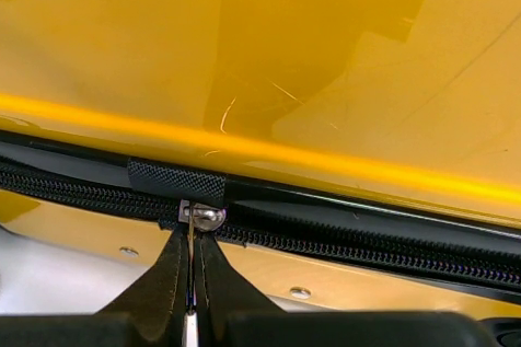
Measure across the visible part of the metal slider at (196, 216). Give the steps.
Physical size ≈ 1.5 cm
Edges: (179, 213), (224, 222)
Apparent size = √((224 − 179)² + (222 − 213)²) = 46 px
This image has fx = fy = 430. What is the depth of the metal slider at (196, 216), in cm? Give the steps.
Distance = focal length × physical size / apparent size = 430 × 1.5 / 46 = 14.0 cm
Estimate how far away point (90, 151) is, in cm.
14.2
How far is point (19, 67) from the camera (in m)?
0.12
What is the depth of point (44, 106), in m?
0.14
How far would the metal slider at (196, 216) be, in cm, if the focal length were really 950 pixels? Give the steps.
Distance = focal length × physical size / apparent size = 950 × 1.5 / 46 = 31.0 cm
